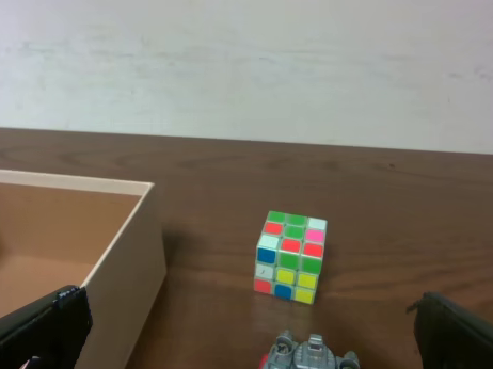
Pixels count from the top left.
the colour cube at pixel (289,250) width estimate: 0.054 metres
